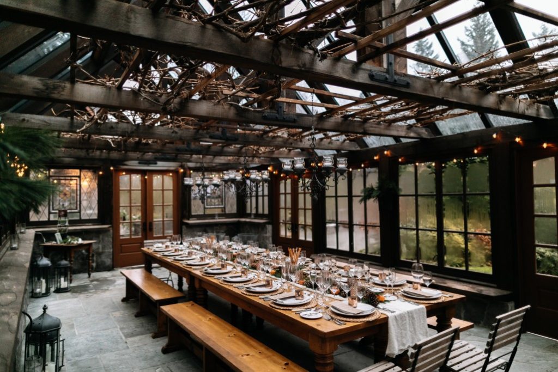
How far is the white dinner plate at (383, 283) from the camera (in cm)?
371.6
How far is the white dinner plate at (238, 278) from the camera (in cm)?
387.9
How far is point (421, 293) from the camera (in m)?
3.303
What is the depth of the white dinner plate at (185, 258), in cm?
528.9
